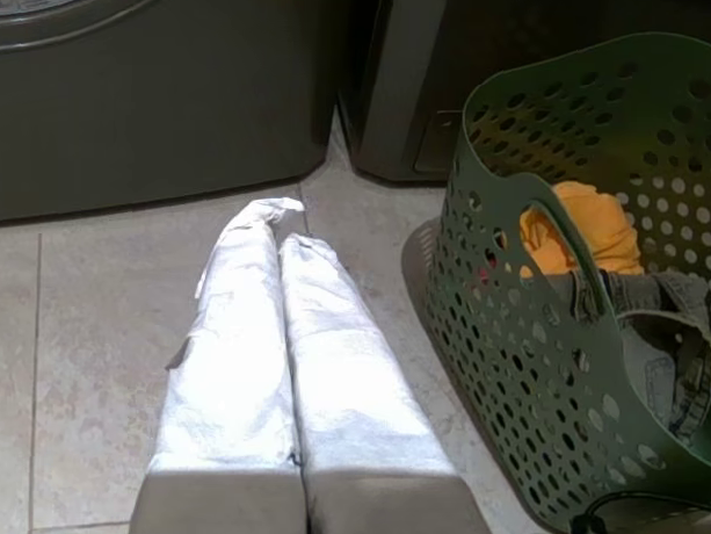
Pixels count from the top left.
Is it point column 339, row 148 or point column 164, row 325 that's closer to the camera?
point column 164, row 325
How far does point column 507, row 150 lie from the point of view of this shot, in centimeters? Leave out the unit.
79.7
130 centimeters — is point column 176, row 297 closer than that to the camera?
Yes
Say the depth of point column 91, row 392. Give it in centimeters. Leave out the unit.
80.3
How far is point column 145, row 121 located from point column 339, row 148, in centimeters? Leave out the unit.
30.9
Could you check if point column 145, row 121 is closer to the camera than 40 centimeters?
No
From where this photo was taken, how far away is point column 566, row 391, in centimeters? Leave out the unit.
62.6
